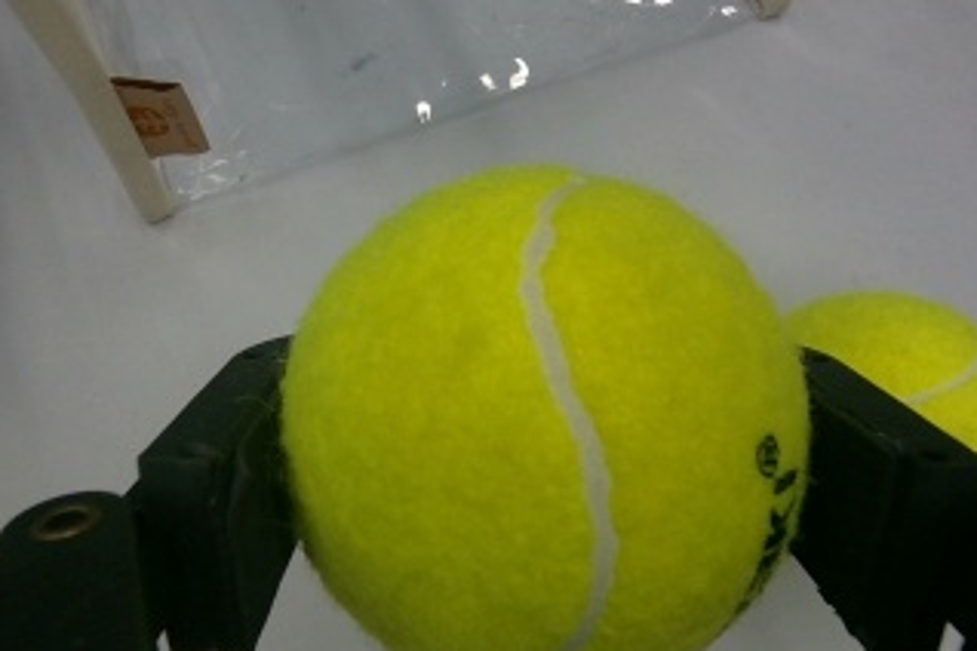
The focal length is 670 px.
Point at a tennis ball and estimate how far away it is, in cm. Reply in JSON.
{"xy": [548, 394], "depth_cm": 6.2}
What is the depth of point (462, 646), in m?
0.066
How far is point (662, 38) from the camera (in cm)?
25.3
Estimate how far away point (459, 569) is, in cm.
6.4
